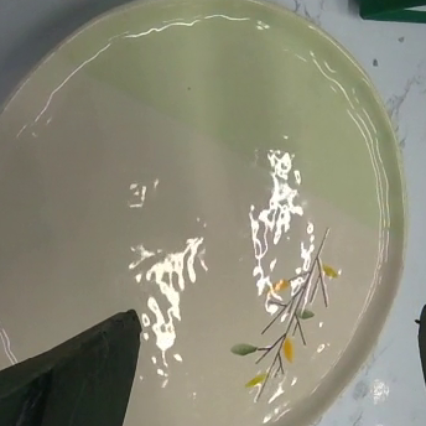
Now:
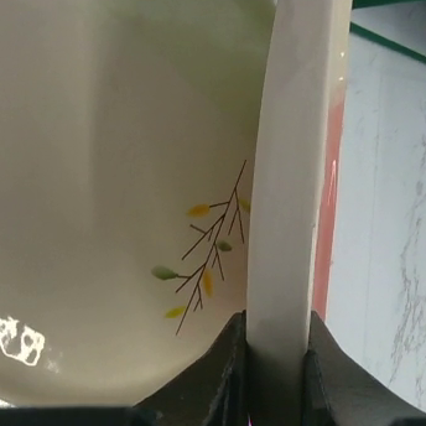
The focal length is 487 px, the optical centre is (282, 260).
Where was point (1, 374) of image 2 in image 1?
out of view
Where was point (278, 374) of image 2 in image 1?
moved
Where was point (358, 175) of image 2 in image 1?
out of view
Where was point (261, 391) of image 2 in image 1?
moved
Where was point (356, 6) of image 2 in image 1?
[398, 7]
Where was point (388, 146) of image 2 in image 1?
out of view
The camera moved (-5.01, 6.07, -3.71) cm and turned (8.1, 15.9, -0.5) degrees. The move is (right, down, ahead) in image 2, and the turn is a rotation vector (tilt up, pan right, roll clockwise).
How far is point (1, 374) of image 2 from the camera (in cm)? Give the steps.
Match in image 1: out of view, so can't triangulate
Depth by eye ≈ 17.6 cm
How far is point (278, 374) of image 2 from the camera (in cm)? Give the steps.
Match in image 1: it moved, so can't triangulate
Depth by eye ≈ 11.1 cm
